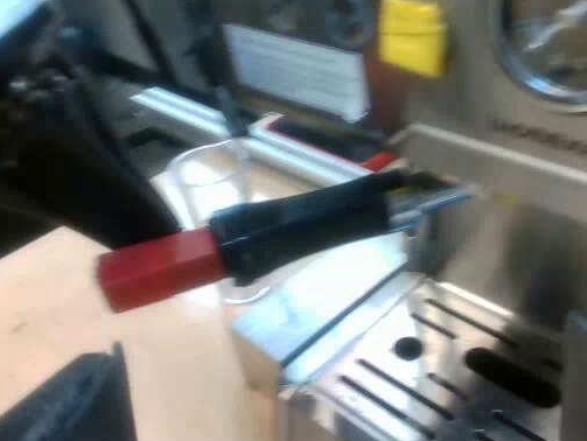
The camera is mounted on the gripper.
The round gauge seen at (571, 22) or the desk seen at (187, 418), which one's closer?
round gauge

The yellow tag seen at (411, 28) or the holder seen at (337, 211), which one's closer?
yellow tag

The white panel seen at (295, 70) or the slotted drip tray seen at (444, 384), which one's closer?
white panel

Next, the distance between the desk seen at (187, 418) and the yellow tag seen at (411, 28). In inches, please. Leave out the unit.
13.1

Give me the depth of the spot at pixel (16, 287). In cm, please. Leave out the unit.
61.4

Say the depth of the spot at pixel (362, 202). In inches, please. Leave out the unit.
11.9

